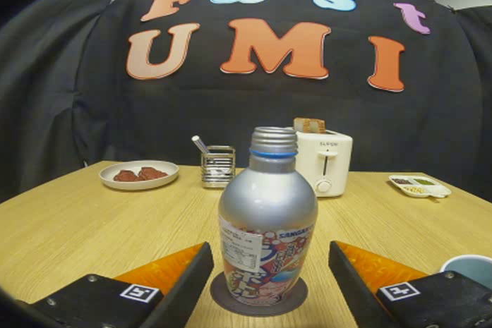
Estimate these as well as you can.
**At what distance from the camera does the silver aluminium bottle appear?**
13.3 cm

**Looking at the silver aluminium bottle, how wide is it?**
6.3 cm

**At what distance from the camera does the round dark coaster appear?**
16.8 cm

